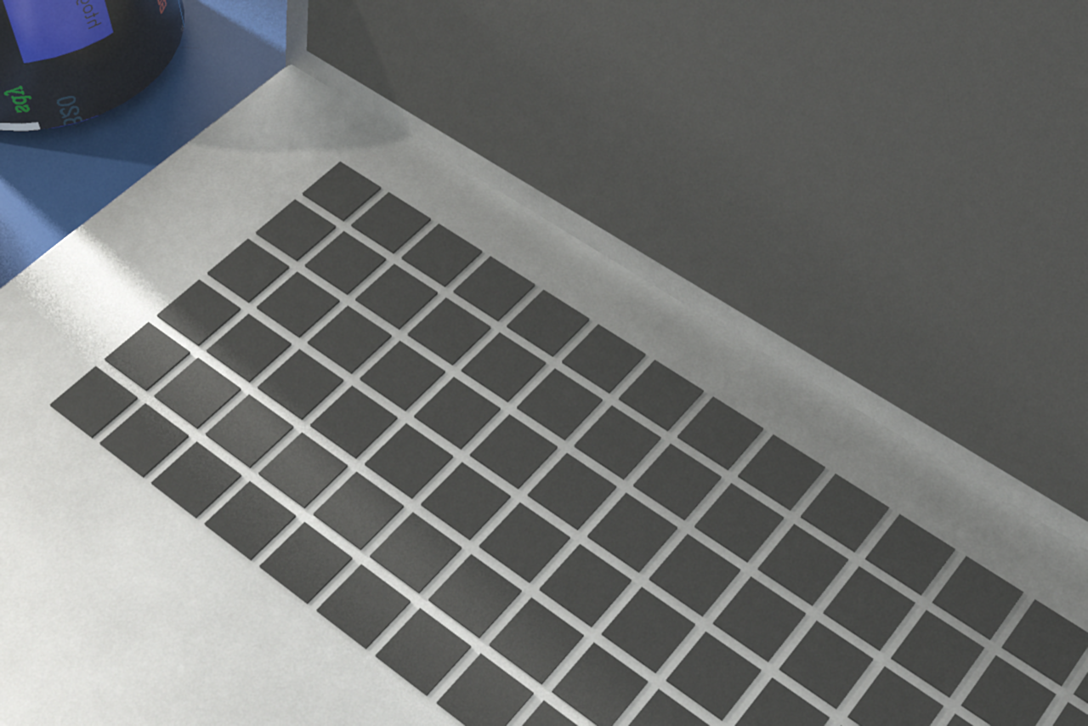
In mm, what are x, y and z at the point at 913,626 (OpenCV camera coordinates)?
(88, 63, 394)

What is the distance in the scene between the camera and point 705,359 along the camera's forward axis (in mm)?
440

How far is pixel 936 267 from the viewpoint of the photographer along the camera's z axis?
1.280 ft

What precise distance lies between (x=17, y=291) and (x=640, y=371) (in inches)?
6.78

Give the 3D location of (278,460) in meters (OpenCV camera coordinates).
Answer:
(-0.068, 0.025, 0.418)

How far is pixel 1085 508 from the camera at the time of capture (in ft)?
1.31

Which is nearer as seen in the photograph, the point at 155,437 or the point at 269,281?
the point at 155,437

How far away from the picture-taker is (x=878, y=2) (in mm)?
363

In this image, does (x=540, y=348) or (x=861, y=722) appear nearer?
(x=861, y=722)

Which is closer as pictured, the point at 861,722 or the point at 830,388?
the point at 861,722

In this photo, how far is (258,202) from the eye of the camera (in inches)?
18.55

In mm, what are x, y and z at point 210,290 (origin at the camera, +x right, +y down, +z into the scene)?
(-92, -20, 451)

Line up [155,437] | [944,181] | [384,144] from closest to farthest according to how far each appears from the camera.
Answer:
[944,181], [155,437], [384,144]

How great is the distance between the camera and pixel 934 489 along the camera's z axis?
16.39 inches

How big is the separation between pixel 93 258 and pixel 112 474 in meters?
0.07

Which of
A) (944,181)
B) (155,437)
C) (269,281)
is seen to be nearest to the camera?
(944,181)

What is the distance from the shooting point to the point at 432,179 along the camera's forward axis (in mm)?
477

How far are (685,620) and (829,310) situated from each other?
8.8 centimetres

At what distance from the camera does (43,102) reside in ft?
1.60

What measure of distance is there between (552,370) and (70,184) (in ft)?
0.54

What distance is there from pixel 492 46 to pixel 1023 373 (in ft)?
0.54

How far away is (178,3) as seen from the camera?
1.684ft

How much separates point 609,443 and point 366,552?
0.224ft
